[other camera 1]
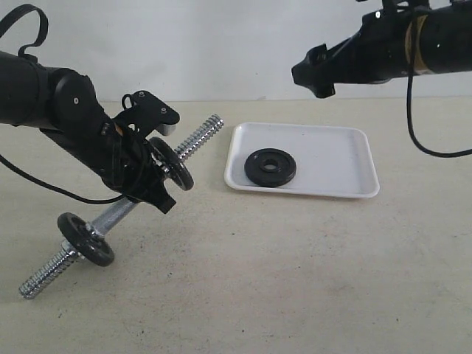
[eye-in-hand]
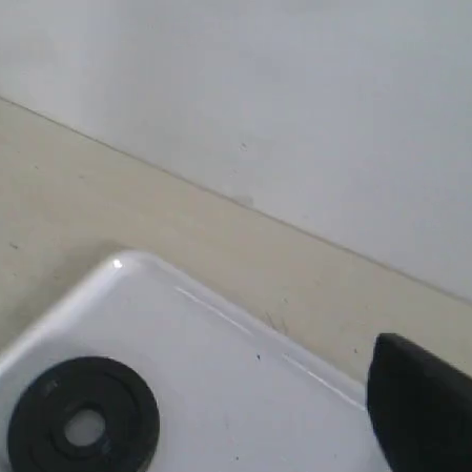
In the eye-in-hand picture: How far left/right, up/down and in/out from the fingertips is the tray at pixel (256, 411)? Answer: Right by 61 millimeters / down by 165 millimeters / forward by 183 millimeters.
